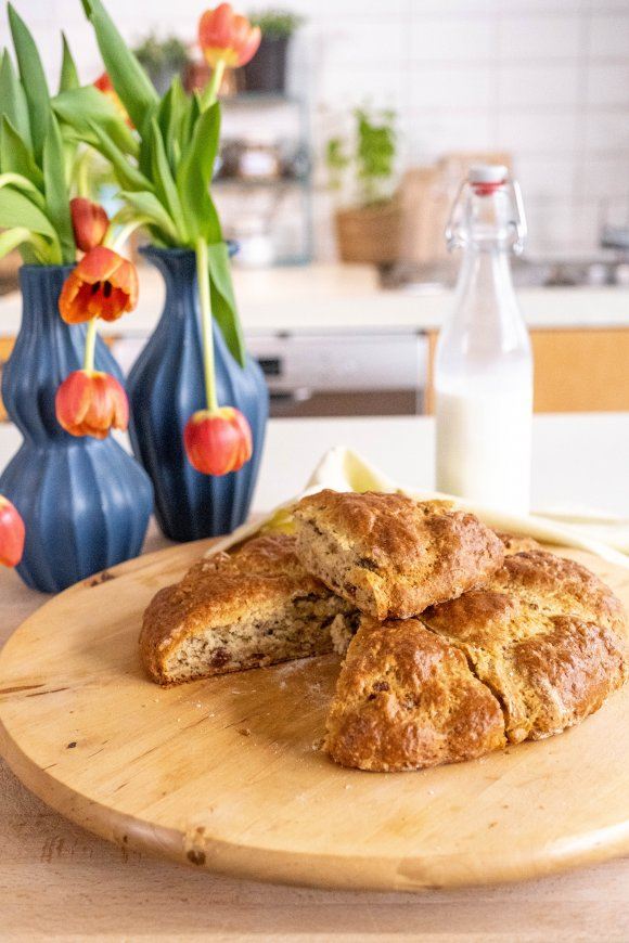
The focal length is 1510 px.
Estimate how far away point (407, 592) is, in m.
1.502
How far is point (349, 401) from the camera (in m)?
3.283
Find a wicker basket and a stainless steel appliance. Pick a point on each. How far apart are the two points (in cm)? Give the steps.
Wicker basket: pixel (370, 233), depth ≈ 389.3 cm
Stainless steel appliance: pixel (344, 372), depth ≈ 328.3 cm
Offset across the image ≈ 40.5 cm
Depth offset = 389.3 - 328.3 = 61.0 cm
Distance = sqrt(offset across the image^2 + depth offset^2) = sqrt(40.5^2 + 61.0^2) = 73.2 cm
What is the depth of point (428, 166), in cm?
398.1
